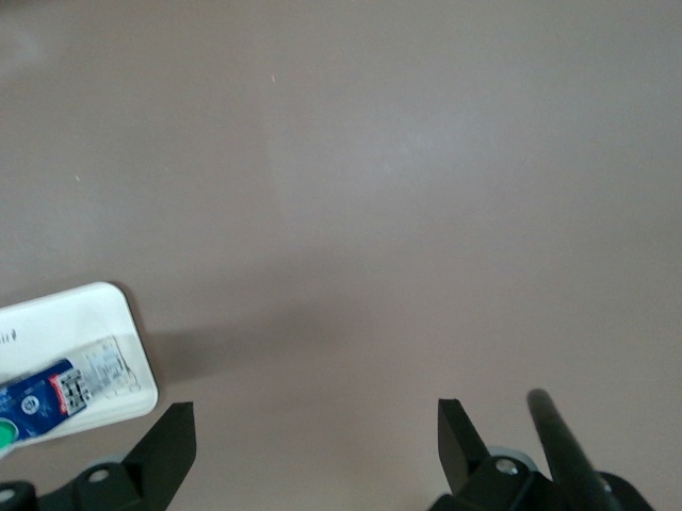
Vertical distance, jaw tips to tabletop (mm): 465
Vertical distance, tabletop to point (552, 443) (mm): 512
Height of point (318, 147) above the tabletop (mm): 0
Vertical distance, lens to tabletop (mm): 618
